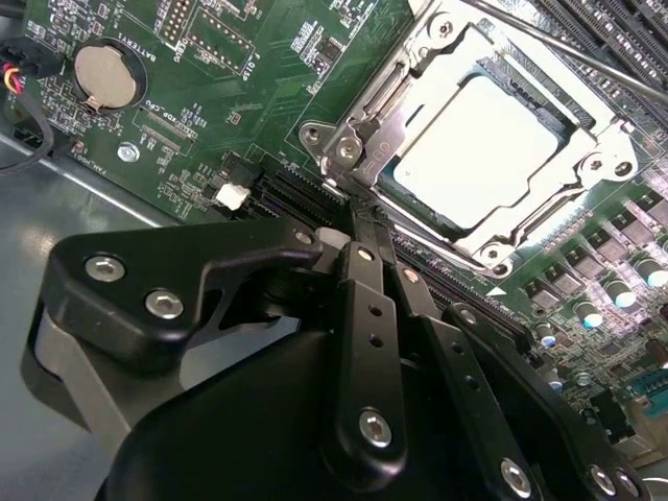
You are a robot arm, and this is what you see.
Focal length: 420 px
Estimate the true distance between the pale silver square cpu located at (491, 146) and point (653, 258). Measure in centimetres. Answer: 8.8 centimetres
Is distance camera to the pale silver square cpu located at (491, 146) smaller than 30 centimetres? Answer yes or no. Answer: Yes
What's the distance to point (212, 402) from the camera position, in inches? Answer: 2.5 inches
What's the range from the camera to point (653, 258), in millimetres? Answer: 162 millimetres
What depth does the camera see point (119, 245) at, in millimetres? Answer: 77 millimetres
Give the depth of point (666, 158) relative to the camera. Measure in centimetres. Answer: 14.1 centimetres
